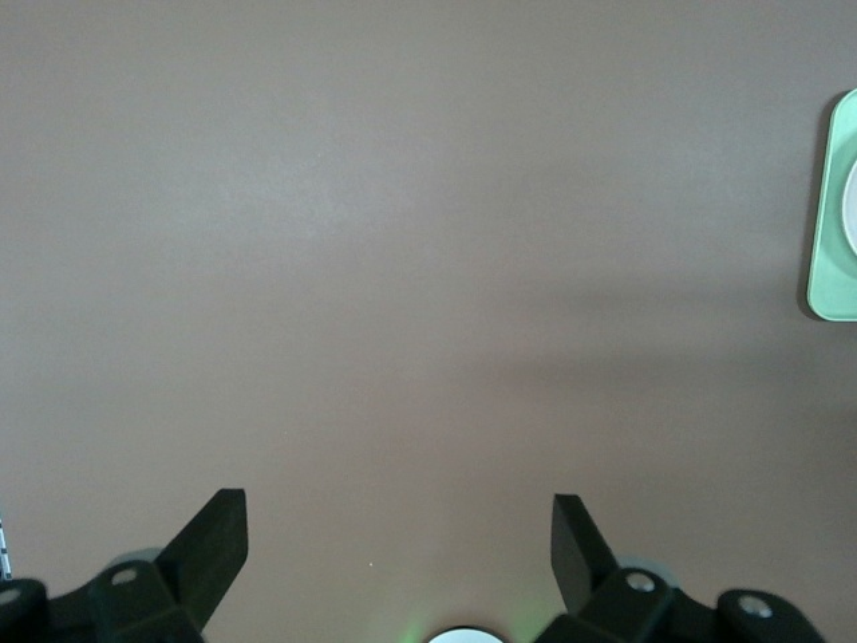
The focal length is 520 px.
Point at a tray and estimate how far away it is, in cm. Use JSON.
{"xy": [832, 291], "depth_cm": 61.5}
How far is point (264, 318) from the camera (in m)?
0.653
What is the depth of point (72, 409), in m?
0.683
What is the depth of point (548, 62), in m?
0.591
